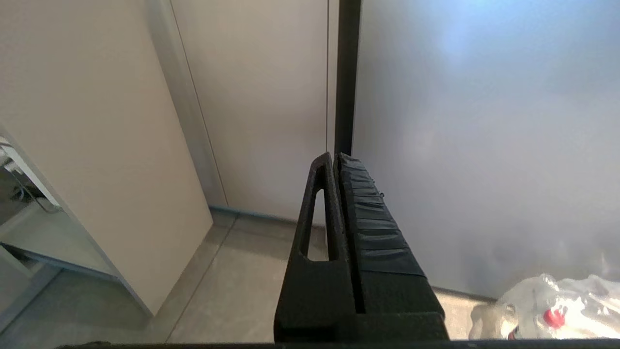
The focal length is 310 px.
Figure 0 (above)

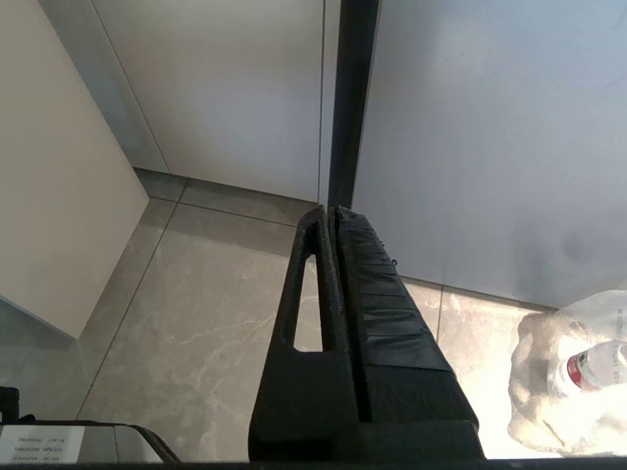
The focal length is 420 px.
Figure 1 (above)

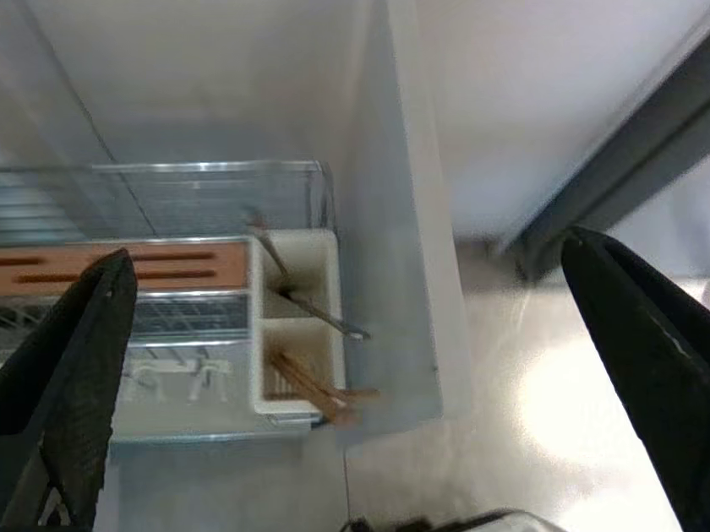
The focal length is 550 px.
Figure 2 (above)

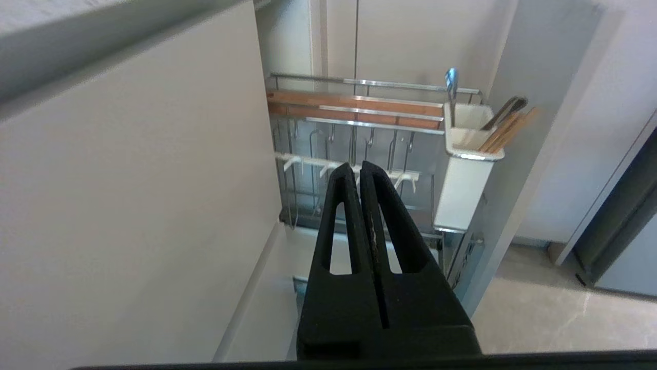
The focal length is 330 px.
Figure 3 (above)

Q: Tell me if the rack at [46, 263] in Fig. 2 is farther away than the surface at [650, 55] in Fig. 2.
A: no
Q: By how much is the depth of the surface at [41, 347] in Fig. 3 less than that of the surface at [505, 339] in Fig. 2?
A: 90.8 centimetres
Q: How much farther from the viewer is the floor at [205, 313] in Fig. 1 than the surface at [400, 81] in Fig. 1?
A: 36.7 centimetres
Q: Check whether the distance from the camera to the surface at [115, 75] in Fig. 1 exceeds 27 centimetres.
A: yes
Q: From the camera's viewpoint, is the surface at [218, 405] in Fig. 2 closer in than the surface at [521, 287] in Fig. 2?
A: yes
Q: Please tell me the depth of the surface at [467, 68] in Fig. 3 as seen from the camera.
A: 71.1 centimetres
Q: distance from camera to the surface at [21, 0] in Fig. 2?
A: 45.4 centimetres
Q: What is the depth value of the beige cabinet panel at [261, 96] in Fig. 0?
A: 68.5 centimetres
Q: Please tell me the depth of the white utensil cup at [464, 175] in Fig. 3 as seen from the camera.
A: 50.3 centimetres
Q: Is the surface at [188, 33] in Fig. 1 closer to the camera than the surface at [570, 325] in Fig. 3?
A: yes
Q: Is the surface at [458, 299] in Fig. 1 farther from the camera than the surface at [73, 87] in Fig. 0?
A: yes
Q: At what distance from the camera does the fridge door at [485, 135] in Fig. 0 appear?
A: 52.2 centimetres
